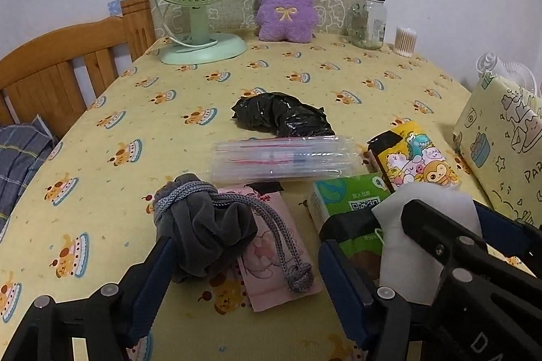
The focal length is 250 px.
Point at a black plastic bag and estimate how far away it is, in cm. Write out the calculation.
Location: (280, 114)
Edge pixels: (234, 104), (331, 127)
Size in the image = √((331 - 234)² + (127 - 104)²) = 100 px
Physical size ≈ 8.9 cm
Depth = focal length × physical size / size in the image = 250 × 8.9 / 100 = 22.2 cm
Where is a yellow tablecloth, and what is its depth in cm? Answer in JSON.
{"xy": [101, 183], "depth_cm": 19.4}
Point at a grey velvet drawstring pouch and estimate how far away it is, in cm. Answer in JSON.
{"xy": [203, 233], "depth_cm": 11.9}
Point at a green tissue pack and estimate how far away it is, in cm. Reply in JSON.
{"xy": [351, 200], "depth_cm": 14.3}
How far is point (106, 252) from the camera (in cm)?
14.6
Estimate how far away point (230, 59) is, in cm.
40.5
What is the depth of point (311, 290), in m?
0.122
